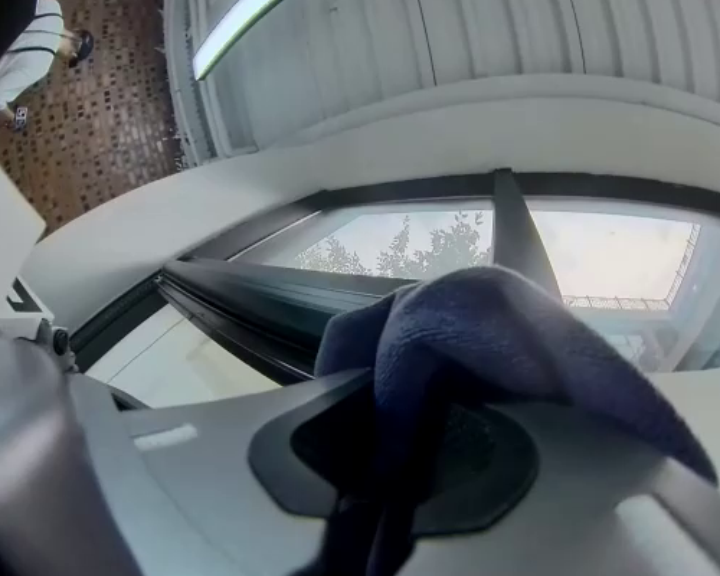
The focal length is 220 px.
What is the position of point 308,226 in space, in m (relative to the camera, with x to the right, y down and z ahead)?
(-0.276, -0.320, 1.132)

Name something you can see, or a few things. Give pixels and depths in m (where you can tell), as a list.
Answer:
- cloth (514,334): 0.065 m
- person (25,49)

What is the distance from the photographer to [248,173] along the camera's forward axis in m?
0.855

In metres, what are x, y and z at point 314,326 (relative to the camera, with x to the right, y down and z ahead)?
(-0.038, 0.032, 0.182)

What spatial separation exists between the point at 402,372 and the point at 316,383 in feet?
0.119

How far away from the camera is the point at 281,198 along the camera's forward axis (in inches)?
40.17

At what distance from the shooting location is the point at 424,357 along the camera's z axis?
0.081 meters

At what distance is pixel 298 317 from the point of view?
7.65 inches

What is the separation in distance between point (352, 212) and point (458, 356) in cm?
112.3

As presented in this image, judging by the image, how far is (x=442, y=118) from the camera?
2.212 ft

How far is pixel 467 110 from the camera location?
0.607 metres

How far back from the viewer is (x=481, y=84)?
1.848 ft

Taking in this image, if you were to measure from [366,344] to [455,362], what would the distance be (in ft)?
0.143

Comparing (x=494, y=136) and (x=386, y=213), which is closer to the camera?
(x=494, y=136)

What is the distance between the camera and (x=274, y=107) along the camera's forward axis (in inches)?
51.20

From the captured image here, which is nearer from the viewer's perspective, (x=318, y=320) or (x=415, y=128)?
(x=318, y=320)

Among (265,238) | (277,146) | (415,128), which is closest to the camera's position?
(415,128)

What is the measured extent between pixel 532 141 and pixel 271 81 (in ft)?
5.765
